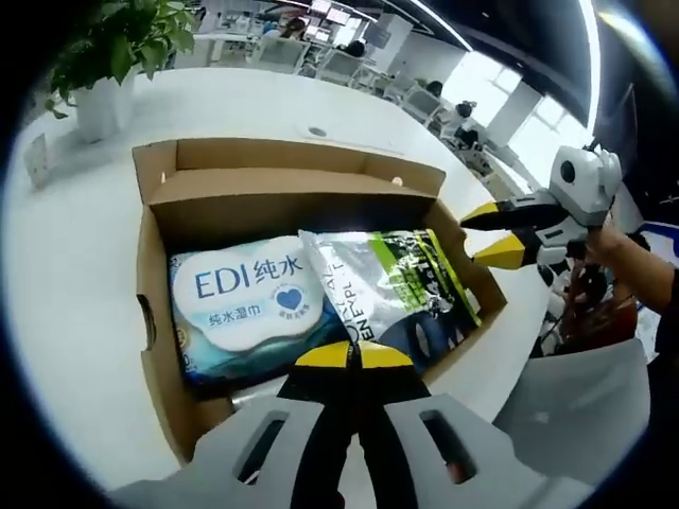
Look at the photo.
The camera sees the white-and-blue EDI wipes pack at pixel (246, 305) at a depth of 12.5cm.
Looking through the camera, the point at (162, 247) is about 12.0cm away.
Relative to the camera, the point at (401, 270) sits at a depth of 17.1cm.
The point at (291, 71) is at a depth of 163.3cm.
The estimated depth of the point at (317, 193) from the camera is 17.2cm.
